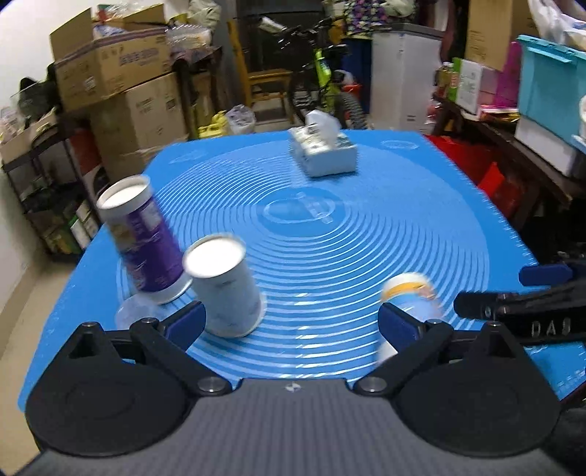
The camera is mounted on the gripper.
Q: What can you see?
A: A blue table with cups and a tissue box on it, with cardboard boxes, a bike, a chair and storage tubs around it, and a black gripper in front.
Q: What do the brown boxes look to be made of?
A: Cardboard
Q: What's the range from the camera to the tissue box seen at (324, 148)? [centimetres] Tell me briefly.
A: Roughly 43.0 centimeters from the viewpoint.
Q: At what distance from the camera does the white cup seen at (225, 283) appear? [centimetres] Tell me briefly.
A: The depth is 20.4 centimeters.
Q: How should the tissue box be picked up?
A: Gently by its sides, without crushing it
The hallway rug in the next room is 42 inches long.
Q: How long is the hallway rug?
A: The hallway rug is 42 inches long.
